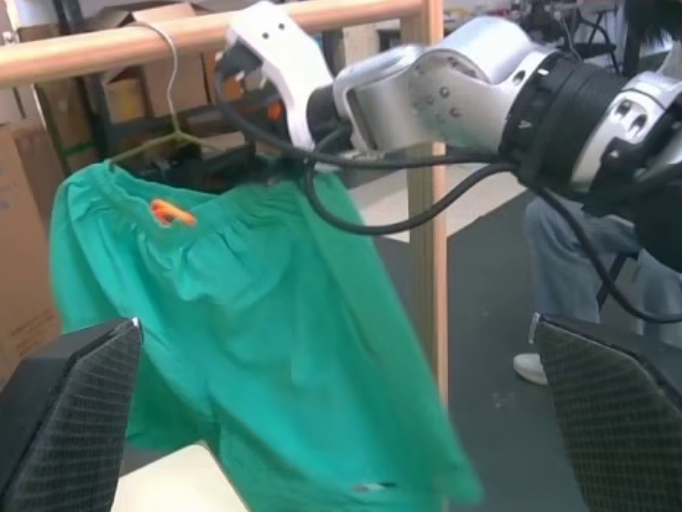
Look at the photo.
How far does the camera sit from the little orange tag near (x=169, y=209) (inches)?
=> I'd estimate 18.3 in.
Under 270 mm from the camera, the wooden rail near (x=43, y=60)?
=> No
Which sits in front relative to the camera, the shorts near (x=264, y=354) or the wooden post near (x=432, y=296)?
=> The shorts is the nearer one.
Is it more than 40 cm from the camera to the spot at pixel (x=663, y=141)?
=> No
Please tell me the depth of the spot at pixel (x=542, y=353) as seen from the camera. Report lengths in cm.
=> 10.6 cm from the camera.
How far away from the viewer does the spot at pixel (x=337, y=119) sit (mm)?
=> Roughly 371 mm.
